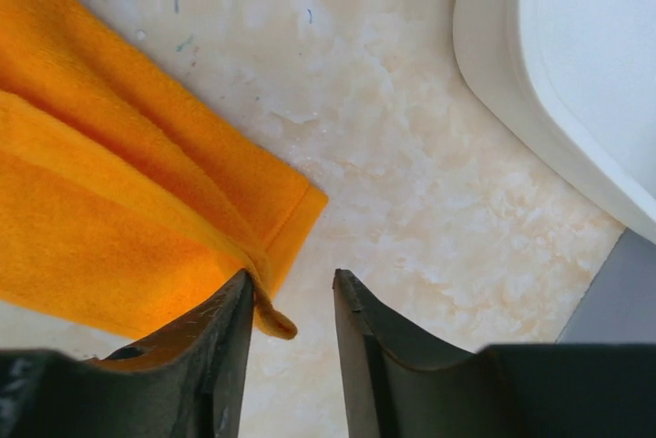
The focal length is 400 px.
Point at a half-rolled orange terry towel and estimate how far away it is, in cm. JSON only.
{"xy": [103, 201], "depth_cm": 19.0}
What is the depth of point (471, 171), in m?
0.26
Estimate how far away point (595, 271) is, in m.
0.33
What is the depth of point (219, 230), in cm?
20.7
